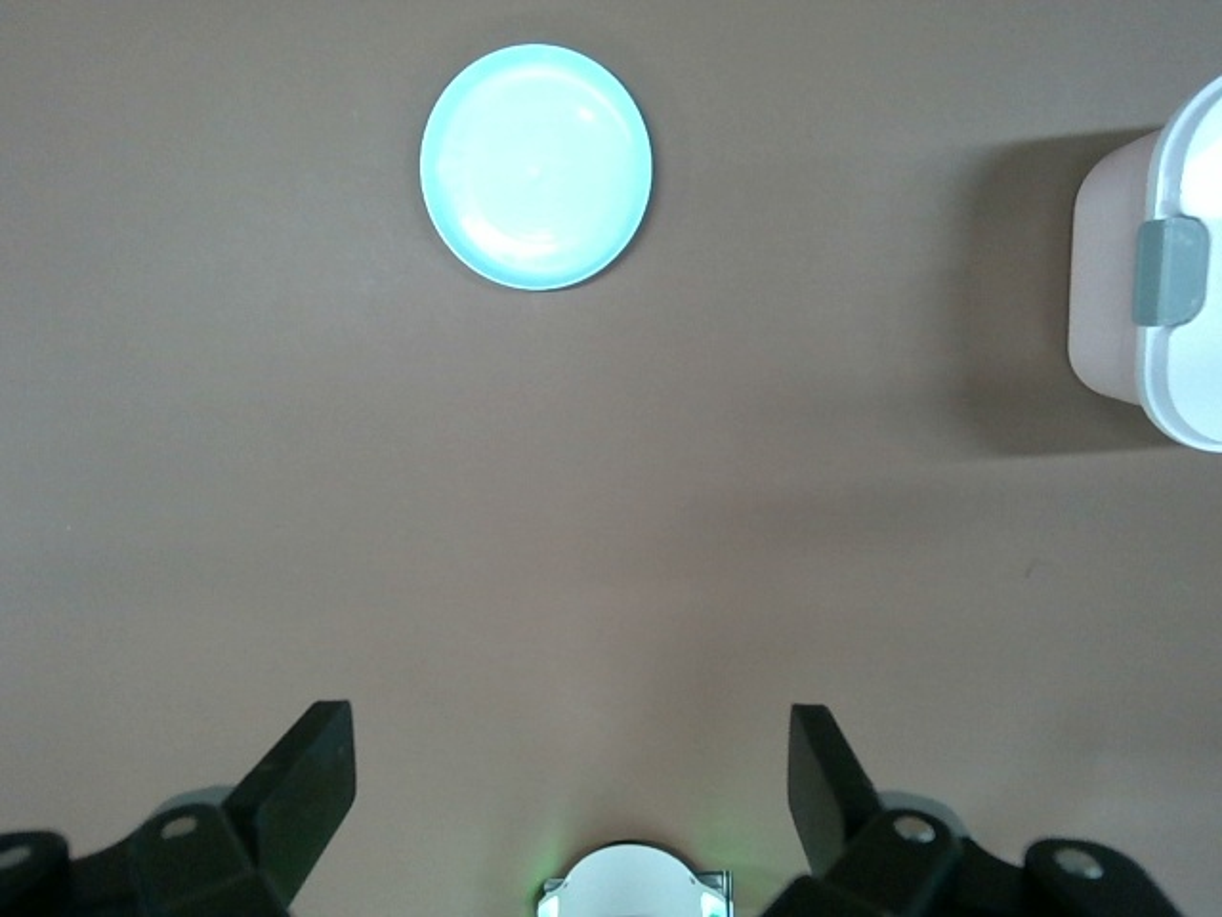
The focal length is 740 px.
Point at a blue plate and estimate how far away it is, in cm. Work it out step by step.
Position in the image: (537, 161)
Endpoints: (452, 82), (620, 251)
Size in pixels = √((620 − 452)² + (251 − 82)²) = 238 px
Actual size ≈ 18.5 cm
Distance = focal length × actual size / size in pixels = 740 × 18.5 / 238 = 57.5 cm
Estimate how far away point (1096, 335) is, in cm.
55.4
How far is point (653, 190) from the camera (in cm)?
60.3
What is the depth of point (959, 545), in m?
0.656
